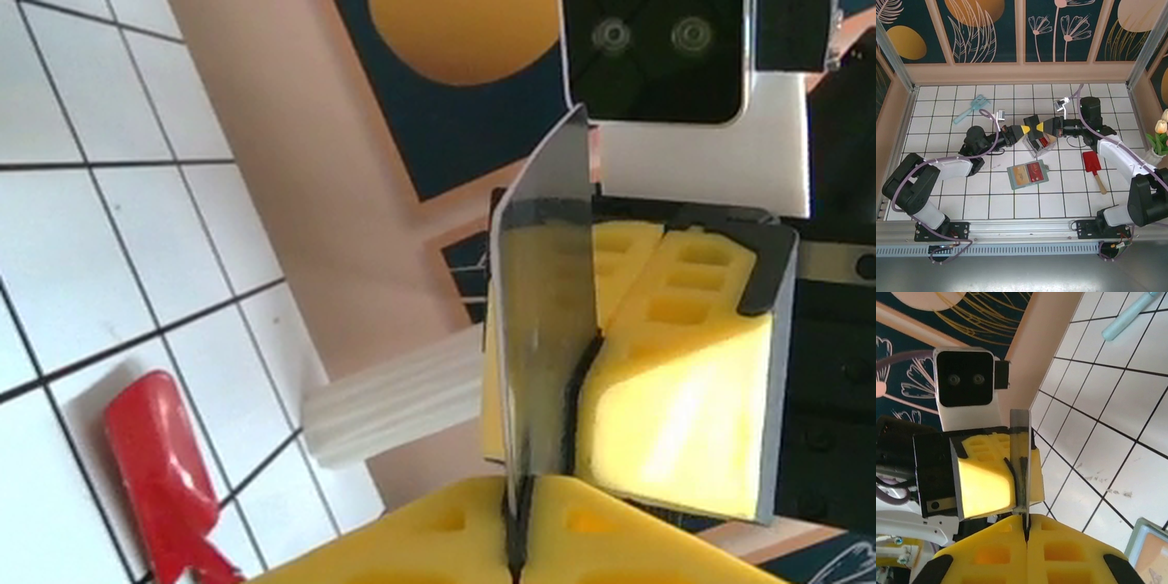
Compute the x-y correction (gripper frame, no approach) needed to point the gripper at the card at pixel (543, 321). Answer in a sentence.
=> Move 0.3 cm to the right and 1.8 cm up to align with the card at pixel (543, 321).
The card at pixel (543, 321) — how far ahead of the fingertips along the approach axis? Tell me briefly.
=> Estimated 1.4 cm.
